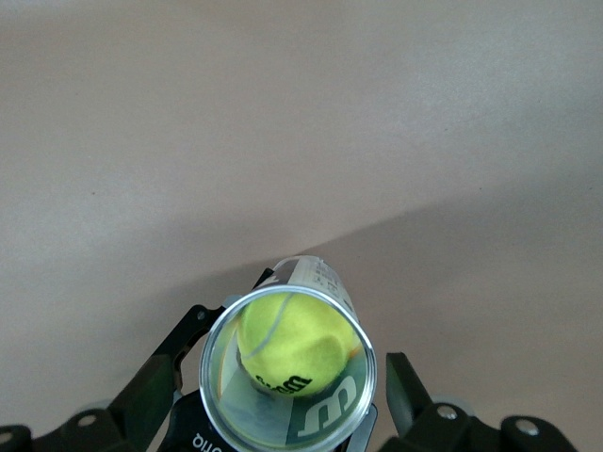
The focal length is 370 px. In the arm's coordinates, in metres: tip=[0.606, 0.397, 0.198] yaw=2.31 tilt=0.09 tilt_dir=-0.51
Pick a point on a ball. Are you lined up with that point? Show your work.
Ball: pixel (296, 343)
Where the gripper would land: (286, 336)
Offset right in the picture ≈ 0.005 m
Offset up in the picture ≈ -0.003 m
Picture right, in the arm's axes = (cos(yaw), sin(yaw)) = (cos(2.31), sin(2.31)) = (-0.674, 0.739)
Picture up, in the arm's axes = (-sin(yaw), cos(yaw)) = (-0.739, -0.674)
Move = offset right · picture right + offset up · picture up = 0.005 · (-0.674, 0.739) + (-0.003) · (-0.739, -0.674) = (-0.001, 0.006) m
Goal = tip + move = (0.606, 0.397) + (-0.001, 0.006) = (0.605, 0.403) m
Length of the move = √((-0.001)² + 0.006²) = 0.006 m
Lined up (within 0.02 m)? 0.006 < 0.02, so yes
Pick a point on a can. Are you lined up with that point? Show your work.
Can: pixel (254, 419)
Where the gripper would land: (286, 336)
Offset right in the picture ≈ -0.016 m
Offset up in the picture ≈ -0.042 m
Picture right, in the arm's axes = (cos(yaw), sin(yaw)) = (cos(2.31), sin(2.31)) = (-0.674, 0.739)
Picture up, in the arm's axes = (-sin(yaw), cos(yaw)) = (-0.739, -0.674)
Move = offset right · picture right + offset up · picture up = -0.016 · (-0.674, 0.739) + (-0.042) · (-0.739, -0.674) = (0.042, 0.016) m
Goal = tip + move = (0.606, 0.397) + (0.042, 0.016) = (0.648, 0.413) m
Length of the move = √(0.042² + 0.016²) = 0.045 m
Lined up (within 0.02 m)? 0.045 ≥ 0.02, so no
